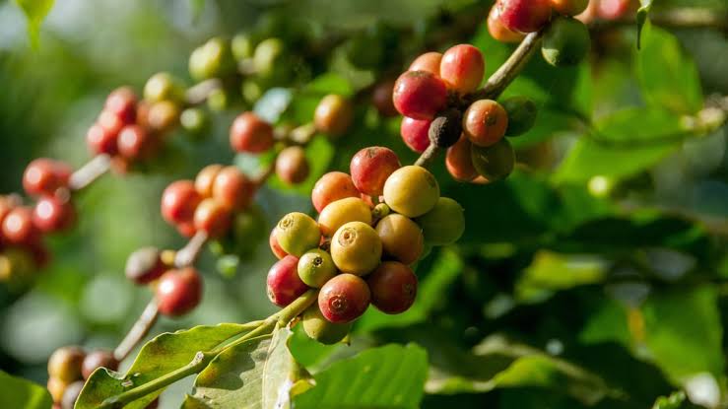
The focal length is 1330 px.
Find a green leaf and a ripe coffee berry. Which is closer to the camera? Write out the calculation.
Green leaf: at (668, 73), depth: about 54.2 cm
Ripe coffee berry: at (411, 191), depth: about 33.4 cm
Comparison: 33.4 < 54.2
Closer: ripe coffee berry
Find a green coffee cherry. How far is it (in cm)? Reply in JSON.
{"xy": [565, 41], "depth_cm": 35.7}
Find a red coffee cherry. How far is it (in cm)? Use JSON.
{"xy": [392, 287], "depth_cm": 33.3}
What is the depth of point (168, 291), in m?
0.445
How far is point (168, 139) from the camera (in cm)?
54.0
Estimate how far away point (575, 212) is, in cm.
52.0
